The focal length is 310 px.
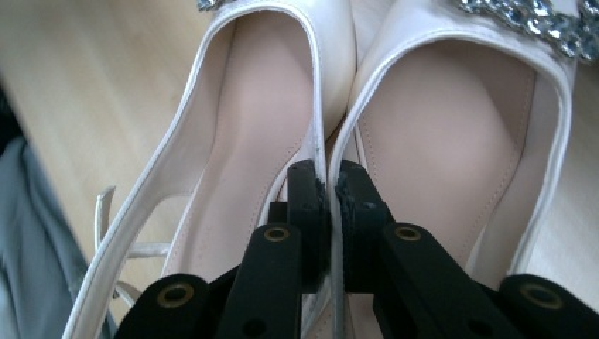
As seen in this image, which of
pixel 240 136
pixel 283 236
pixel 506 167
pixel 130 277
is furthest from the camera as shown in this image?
pixel 130 277

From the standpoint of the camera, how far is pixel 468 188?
13.8 cm

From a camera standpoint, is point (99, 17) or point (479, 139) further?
point (99, 17)

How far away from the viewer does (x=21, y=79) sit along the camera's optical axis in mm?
253

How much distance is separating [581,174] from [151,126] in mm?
255

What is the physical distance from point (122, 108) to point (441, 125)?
21.5 centimetres

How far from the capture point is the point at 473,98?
0.464 ft

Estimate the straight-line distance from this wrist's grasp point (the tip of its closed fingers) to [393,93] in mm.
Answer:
66

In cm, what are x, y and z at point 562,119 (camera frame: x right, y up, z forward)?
(10.1, 1.9, 11.6)

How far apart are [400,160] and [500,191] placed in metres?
0.044

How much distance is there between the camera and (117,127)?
226 millimetres

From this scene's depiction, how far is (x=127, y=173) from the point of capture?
0.728ft

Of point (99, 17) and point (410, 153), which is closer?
point (410, 153)

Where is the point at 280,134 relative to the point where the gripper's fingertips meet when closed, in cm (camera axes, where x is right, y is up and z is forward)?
(-1.8, 2.4, 4.5)

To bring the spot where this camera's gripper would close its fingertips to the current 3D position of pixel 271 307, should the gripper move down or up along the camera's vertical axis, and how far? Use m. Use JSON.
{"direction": "down", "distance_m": 0.017}

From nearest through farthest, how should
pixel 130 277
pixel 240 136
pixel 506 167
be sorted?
pixel 506 167 < pixel 240 136 < pixel 130 277

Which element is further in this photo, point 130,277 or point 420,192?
point 130,277

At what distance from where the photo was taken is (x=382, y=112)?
14.7 centimetres

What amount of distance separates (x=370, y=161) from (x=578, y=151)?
10.4cm

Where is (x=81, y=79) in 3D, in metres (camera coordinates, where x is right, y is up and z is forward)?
(-0.169, 0.069, 0.236)

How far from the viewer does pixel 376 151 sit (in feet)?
0.490

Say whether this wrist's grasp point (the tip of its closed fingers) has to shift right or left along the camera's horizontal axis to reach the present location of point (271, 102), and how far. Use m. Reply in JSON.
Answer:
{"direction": "left", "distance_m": 0.023}

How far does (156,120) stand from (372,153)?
0.155 metres

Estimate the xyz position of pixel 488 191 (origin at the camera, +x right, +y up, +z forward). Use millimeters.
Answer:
(83, -10, 134)

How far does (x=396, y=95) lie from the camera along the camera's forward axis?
0.147 m

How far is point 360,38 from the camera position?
0.181 m

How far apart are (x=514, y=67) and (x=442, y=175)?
55mm
